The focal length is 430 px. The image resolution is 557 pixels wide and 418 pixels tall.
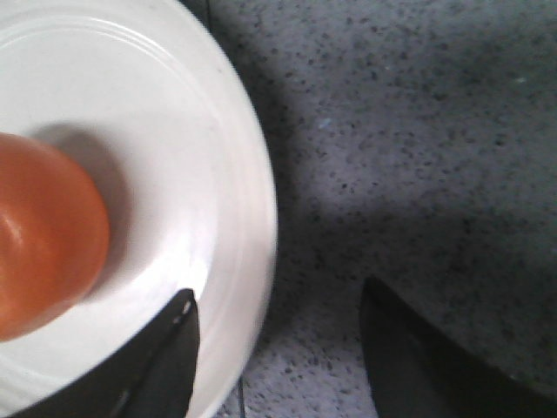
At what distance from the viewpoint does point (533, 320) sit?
149 mm

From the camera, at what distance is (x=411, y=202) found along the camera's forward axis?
0.16 m

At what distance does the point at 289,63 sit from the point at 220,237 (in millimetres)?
74

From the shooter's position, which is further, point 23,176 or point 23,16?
point 23,16

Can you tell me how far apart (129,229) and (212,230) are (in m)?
0.04

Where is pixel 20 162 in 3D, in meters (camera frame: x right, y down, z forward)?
(-0.083, -0.012, 0.141)

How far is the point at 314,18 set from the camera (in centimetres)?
16.8

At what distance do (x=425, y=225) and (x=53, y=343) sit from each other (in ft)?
0.53

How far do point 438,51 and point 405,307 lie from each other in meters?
0.10

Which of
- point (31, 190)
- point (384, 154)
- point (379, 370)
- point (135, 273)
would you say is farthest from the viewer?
point (135, 273)

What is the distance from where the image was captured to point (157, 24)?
16.4cm

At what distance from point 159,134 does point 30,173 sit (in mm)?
54

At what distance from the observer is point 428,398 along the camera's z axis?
7.0cm

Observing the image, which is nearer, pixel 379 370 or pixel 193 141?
pixel 379 370

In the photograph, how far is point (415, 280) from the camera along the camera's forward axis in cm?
15.8

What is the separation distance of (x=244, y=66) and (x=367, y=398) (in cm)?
13.6

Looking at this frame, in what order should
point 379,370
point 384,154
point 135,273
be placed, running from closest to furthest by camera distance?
point 379,370
point 384,154
point 135,273

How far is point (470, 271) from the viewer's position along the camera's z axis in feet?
0.51

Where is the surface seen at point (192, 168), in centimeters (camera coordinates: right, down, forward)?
(-3.4, -1.2, 17.6)

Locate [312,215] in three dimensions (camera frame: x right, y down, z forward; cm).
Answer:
(1.4, 0.6, 16.6)

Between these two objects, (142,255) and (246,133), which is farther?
(142,255)

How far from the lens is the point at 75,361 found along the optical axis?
183 millimetres

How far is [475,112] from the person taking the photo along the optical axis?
155 millimetres
